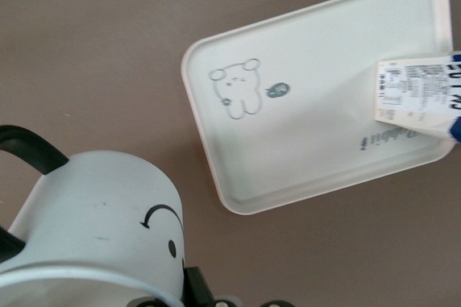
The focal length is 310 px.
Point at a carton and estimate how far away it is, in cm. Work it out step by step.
Pixel: (417, 93)
Endpoints: (417, 58), (417, 131)
Span in the image = 131 - 58 = 73 px
Actual span ~ 7.2 cm
Distance from the camera = focal length * actual span / span in the image = 310 * 7.2 / 73 = 30.6 cm
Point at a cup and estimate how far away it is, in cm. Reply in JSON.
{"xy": [98, 210], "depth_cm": 12.8}
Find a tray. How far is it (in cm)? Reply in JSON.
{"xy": [300, 154], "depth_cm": 39.5}
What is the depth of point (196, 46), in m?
0.353
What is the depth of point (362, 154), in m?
0.398
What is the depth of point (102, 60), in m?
0.358
